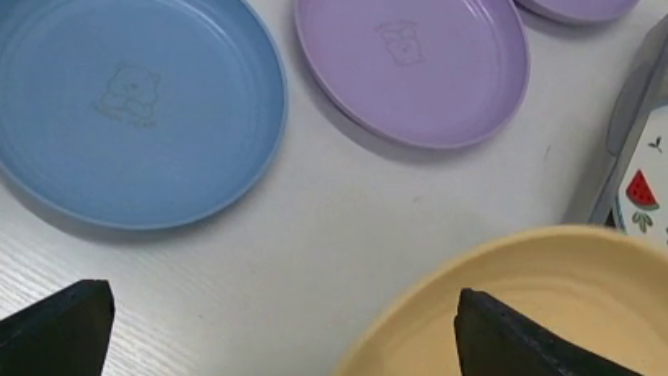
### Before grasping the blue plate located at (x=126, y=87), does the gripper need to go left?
Yes.

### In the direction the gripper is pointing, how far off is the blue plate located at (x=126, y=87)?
26 cm.

